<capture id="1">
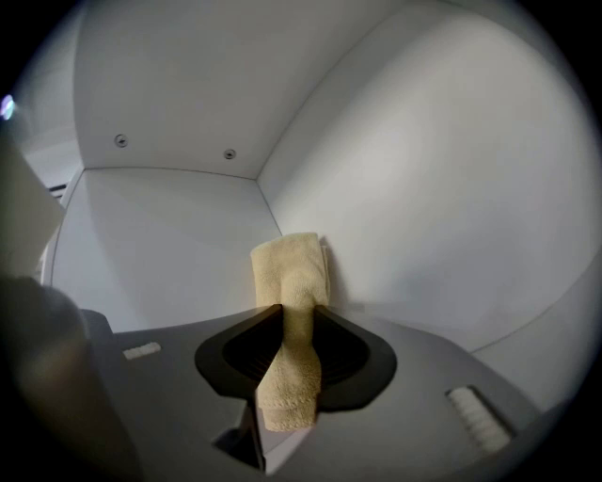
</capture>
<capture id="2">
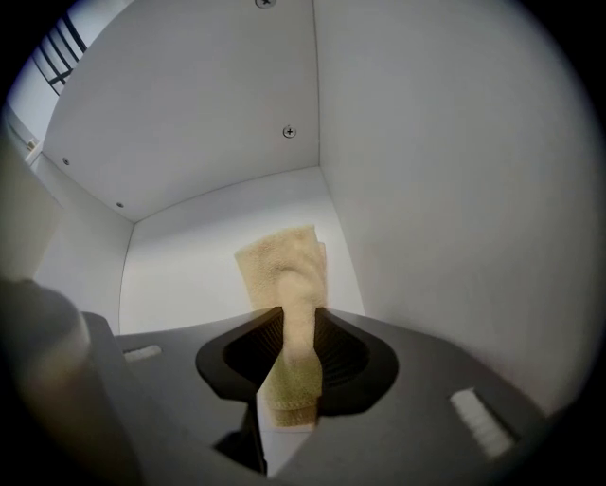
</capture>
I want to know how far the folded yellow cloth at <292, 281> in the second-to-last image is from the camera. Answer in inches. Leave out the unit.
4.4

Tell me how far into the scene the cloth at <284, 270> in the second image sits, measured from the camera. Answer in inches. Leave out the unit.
4.7

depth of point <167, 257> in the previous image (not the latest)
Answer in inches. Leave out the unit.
3.6

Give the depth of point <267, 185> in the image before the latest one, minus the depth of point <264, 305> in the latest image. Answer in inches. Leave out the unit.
3.3

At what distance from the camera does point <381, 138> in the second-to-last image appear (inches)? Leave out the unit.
3.7

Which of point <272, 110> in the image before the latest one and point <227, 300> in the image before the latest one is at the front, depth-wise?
point <227, 300> in the image before the latest one

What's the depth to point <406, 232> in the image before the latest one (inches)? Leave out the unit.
3.7

